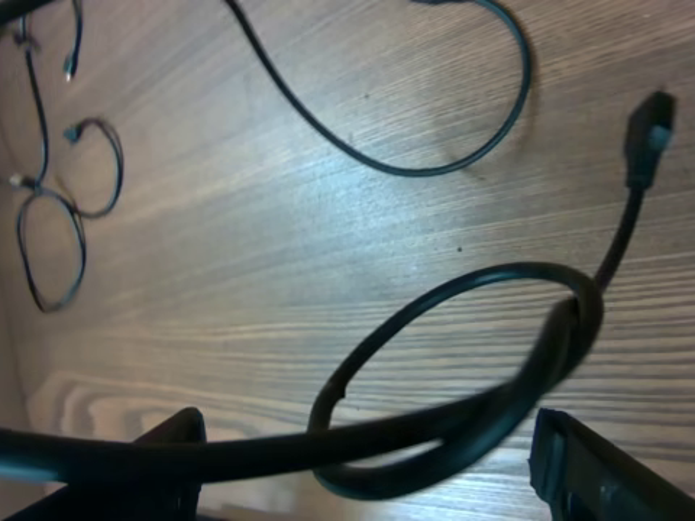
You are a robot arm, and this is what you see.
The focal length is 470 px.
Ignoring sideways offset, the plug @ [637, 145] is ahead of the fingertips along the approach axis by 0.21 m.
Lining up the fingers on the plug @ [637, 145] means moving them 0.15 m to the right and 0.02 m up.
